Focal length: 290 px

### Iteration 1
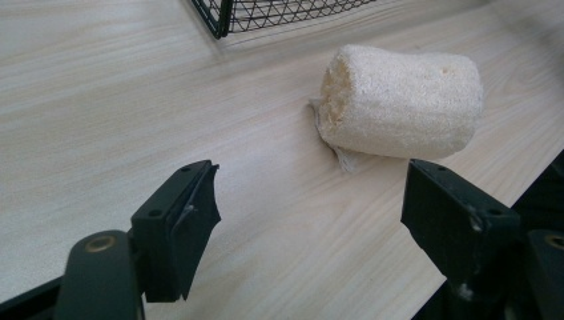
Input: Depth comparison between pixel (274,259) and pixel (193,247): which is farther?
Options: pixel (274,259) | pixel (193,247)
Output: pixel (274,259)
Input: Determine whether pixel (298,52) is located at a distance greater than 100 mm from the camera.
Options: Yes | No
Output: Yes
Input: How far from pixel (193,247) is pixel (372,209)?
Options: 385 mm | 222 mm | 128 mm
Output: 128 mm
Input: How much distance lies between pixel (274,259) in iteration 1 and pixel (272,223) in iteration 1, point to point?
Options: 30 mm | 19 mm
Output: 19 mm

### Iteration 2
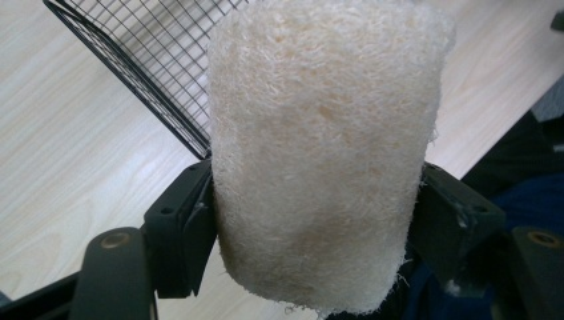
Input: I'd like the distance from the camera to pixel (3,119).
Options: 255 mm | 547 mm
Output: 255 mm
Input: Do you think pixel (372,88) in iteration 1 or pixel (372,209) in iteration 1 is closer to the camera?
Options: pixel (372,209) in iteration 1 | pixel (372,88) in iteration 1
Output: pixel (372,88) in iteration 1
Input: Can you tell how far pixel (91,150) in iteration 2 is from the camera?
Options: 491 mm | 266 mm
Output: 266 mm

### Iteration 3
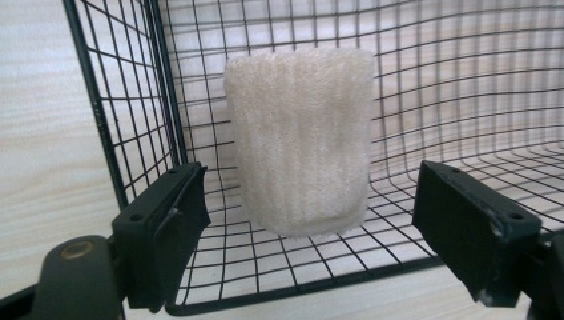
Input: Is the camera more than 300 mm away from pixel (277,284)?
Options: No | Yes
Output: No
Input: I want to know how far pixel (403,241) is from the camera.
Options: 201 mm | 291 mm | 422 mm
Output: 201 mm
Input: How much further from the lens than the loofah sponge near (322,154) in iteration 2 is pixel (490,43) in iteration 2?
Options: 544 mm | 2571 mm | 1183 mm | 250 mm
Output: 250 mm
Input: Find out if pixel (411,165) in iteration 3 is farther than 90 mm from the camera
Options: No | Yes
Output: Yes
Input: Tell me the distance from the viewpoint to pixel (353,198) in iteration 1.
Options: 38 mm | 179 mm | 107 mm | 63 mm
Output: 179 mm
